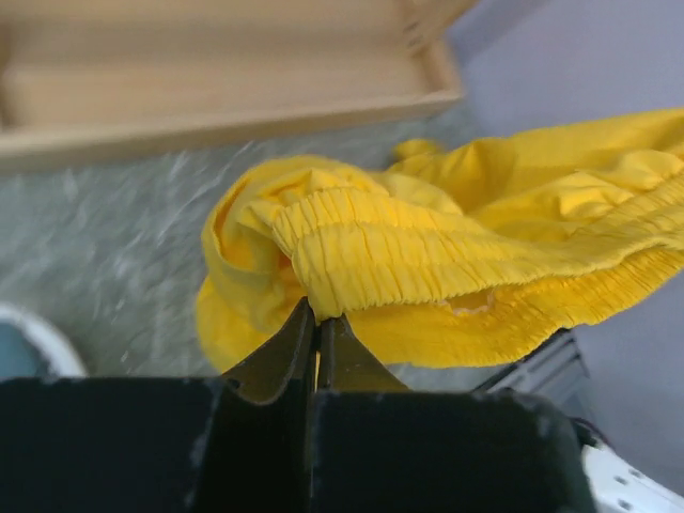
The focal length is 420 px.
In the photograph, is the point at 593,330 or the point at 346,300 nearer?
the point at 346,300

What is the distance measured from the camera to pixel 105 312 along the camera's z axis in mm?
378

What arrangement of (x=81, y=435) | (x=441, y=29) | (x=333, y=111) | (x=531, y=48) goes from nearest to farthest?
(x=81, y=435) → (x=333, y=111) → (x=441, y=29) → (x=531, y=48)

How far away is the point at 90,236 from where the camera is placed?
38.3cm

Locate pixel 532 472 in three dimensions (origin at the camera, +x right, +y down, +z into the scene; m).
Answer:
(0.013, 0.015, 0.029)

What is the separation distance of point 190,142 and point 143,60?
0.103 meters

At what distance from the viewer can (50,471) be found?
29 millimetres

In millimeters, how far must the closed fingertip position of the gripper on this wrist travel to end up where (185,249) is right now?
315

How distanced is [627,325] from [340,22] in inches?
24.74

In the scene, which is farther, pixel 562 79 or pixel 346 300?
pixel 562 79

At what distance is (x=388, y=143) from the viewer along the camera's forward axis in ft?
1.940

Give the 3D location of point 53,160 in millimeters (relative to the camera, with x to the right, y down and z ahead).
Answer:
(-249, -86, 360)

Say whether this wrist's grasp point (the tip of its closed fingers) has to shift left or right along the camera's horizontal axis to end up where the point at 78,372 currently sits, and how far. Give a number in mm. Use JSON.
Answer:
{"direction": "left", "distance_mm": 176}

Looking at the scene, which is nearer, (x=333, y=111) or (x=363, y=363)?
(x=363, y=363)

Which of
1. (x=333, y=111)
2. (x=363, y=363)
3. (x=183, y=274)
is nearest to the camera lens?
(x=363, y=363)

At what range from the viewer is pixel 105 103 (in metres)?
0.407

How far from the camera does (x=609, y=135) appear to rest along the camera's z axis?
0.908 feet

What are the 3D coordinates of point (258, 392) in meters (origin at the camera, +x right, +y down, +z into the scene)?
(-0.014, 0.022, 0.070)

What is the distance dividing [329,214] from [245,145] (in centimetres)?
36.3

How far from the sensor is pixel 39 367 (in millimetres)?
288

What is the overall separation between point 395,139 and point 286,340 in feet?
1.779

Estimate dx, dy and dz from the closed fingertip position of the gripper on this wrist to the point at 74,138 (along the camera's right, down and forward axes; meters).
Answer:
(-0.216, -0.118, 0.195)

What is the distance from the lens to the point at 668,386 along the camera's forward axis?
2.051 feet

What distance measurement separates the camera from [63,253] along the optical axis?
370mm

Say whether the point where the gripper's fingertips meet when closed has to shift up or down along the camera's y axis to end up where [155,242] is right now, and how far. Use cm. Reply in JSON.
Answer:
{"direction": "up", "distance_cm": 3.5}

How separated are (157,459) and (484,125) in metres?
0.805

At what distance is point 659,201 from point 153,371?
416 millimetres
